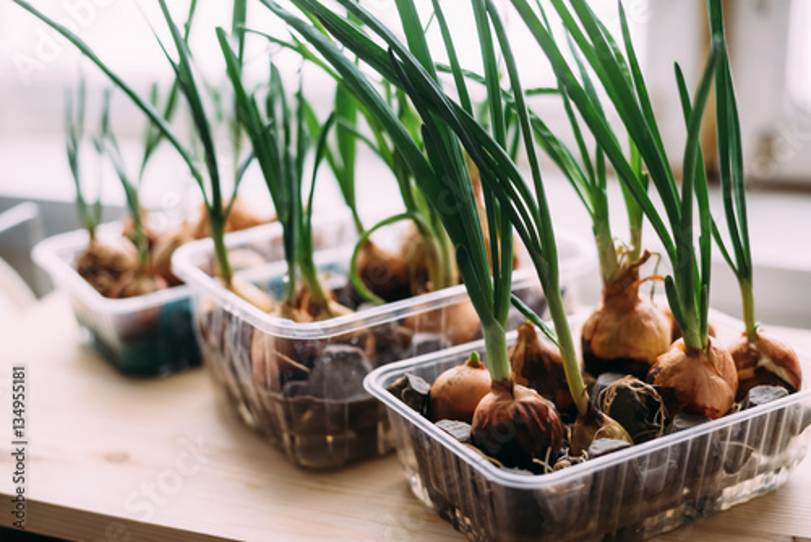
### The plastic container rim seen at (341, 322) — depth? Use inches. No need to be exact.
27 in

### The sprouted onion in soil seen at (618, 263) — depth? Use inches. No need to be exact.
26 in

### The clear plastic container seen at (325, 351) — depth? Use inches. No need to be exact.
27 in

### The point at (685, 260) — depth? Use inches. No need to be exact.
24 in

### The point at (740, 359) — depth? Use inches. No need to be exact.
26 in

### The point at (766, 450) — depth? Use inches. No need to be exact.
25 in

